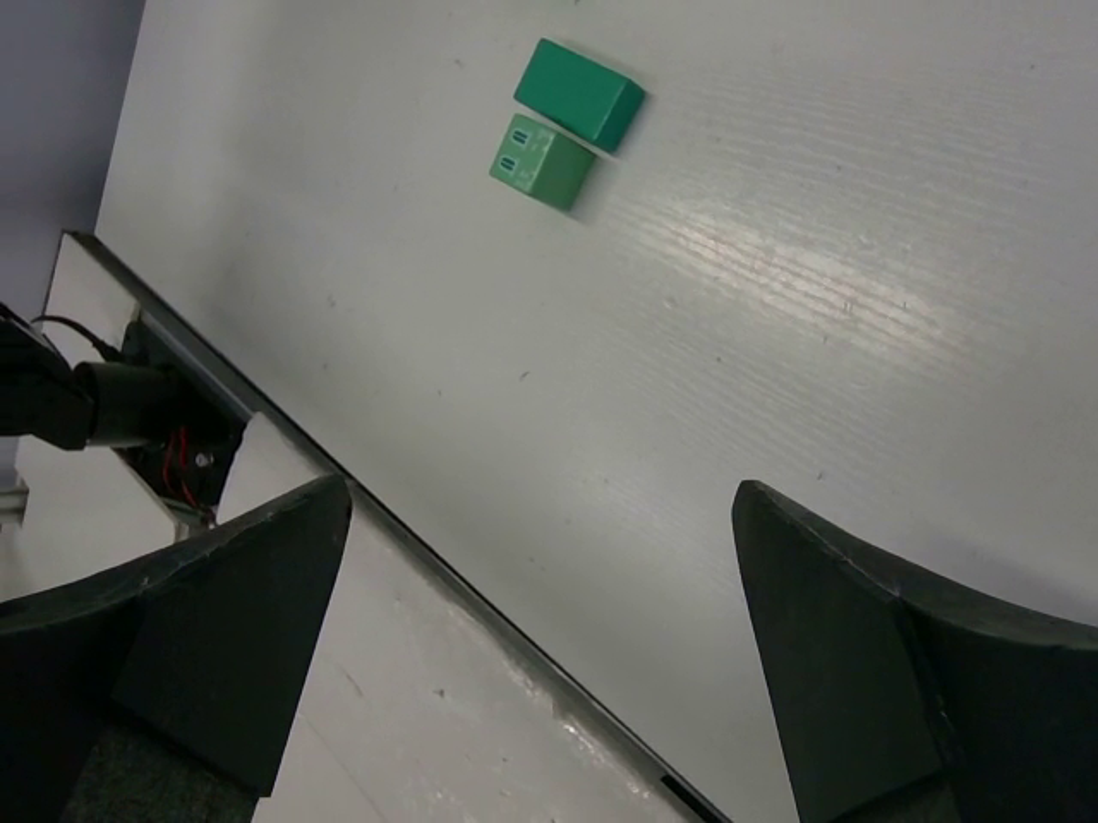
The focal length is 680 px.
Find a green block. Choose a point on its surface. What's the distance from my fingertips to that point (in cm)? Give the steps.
Where the fingertips would meet: pixel (537, 493), depth ≈ 14.9 cm
Green block: pixel (567, 86), depth ≈ 30.0 cm
Ahead = object depth - fingertip depth = 30.0 - 14.9 = 15.1 cm
Right of the fingertips ≈ 0.7 cm
Down from the fingertips ≈ -16.2 cm
Total distance = sqrt(ahead^2 + right^2 + down^2) = sqrt(15.1^2 + 0.7^2 + (-16.2)^2) = 22.2 cm
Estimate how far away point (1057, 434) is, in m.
0.204
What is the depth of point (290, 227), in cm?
45.2
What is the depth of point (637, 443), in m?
0.290
